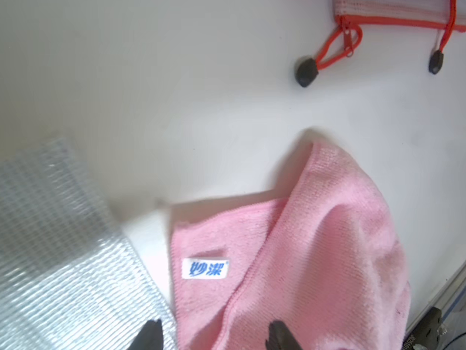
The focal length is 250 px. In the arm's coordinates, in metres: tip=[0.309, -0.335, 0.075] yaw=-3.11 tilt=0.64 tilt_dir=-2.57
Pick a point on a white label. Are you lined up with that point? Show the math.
White label: pixel (205, 268)
Where the gripper would land if it went straight down: (162, 272)
Error right in the picture ≈ 0.024 m
Error up in the picture ≈ -0.003 m
Picture right, in the arm's axes = (cos(yaw), sin(yaw)) = (cos(-3.11), sin(-3.11)) = (-1.000, -0.032)
Picture up, in the arm's axes = (-sin(yaw), cos(yaw)) = (0.032, -1.000)
Move = error right × picture right + error up × picture up = 0.024 × (-1.000, -0.032) + (-0.003) × (0.032, -1.000) = (-0.024, 0.002) m
New position = tip + move = (0.309, -0.335) + (-0.024, 0.002) = (0.285, -0.333) m
Distance to move = √((-0.024)² + 0.002²) = 0.024 m
Lined up (within 0.02 m)? 0.024 ≥ 0.02, so no
